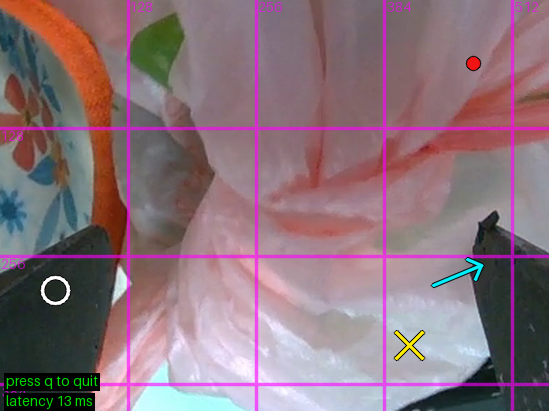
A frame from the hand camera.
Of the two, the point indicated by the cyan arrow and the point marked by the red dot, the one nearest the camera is the point indicated by the cyan arrow.
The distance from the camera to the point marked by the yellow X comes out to 7.5 inches.
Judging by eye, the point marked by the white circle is 4.5 inches from the camera.
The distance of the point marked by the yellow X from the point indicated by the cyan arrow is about 2.2 inches.
